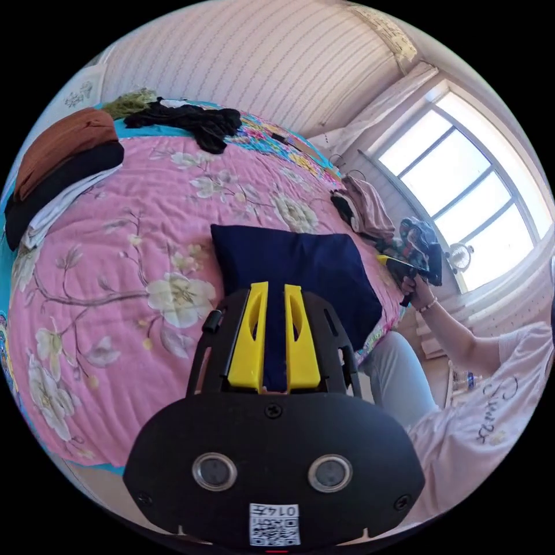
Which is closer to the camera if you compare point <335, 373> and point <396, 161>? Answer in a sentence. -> Point <335, 373> is closest.
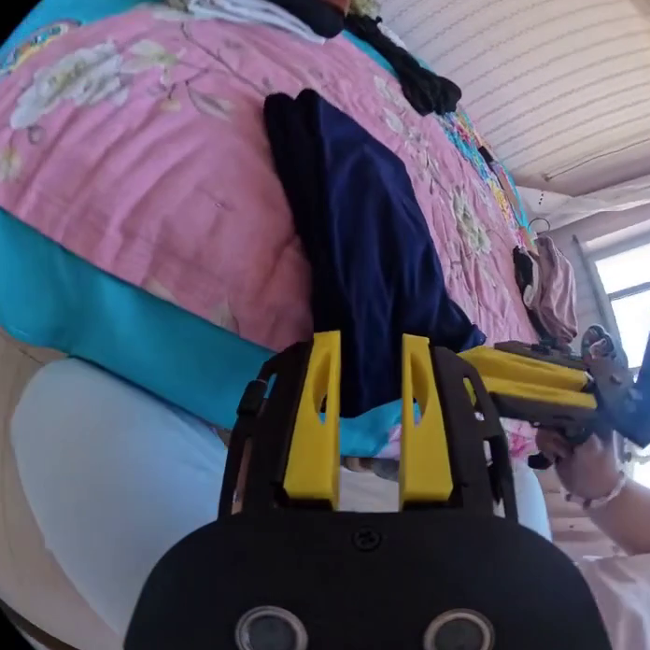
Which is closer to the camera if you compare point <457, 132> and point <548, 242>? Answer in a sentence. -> Point <548, 242> is closest.
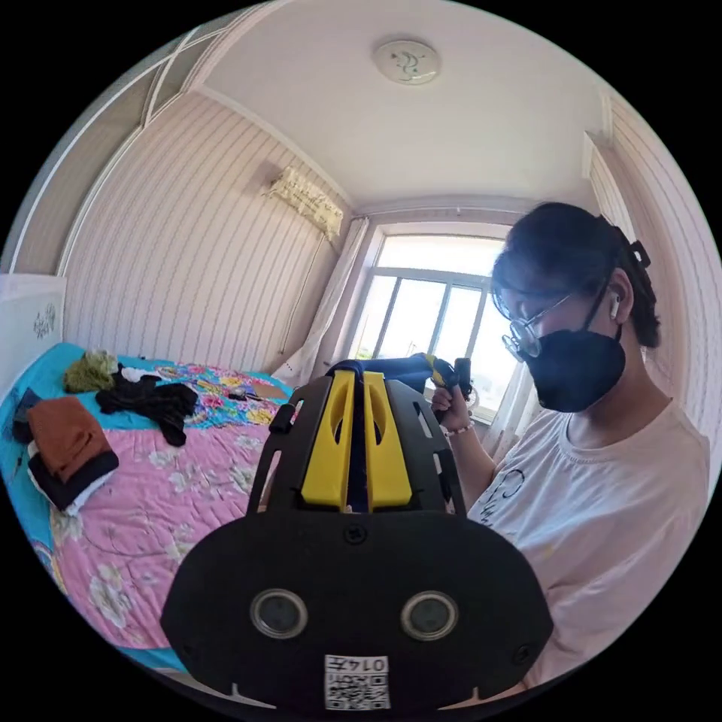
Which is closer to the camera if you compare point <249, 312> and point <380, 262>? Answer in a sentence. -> Point <249, 312> is closest.
